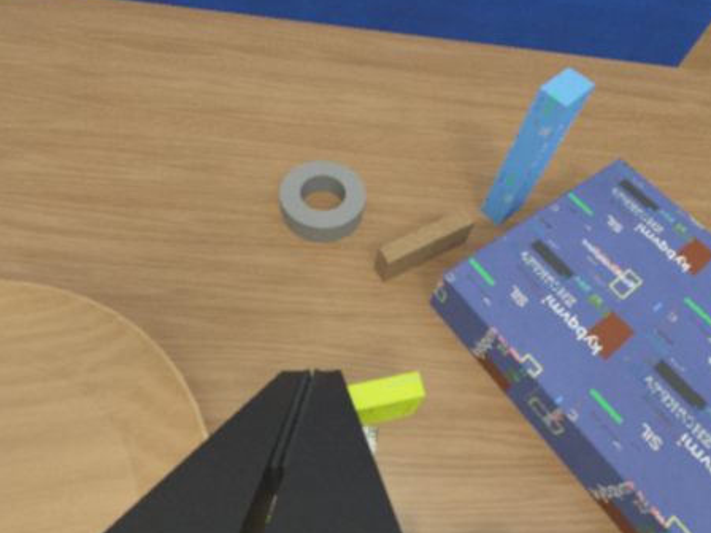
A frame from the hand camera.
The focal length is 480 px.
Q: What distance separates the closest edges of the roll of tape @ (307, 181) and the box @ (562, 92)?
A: 3.6 inches
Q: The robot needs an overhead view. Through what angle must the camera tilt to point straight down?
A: 30°
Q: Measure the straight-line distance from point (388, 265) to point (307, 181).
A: 3.5 inches
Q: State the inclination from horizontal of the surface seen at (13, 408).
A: 0°
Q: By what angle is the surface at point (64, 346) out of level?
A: 27°
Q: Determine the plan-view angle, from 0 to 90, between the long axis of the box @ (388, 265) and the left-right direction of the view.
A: 30°
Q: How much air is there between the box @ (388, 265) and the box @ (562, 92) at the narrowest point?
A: 1.1 inches
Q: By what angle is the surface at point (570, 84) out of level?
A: 0°
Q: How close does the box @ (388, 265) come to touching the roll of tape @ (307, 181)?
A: 1.2 inches
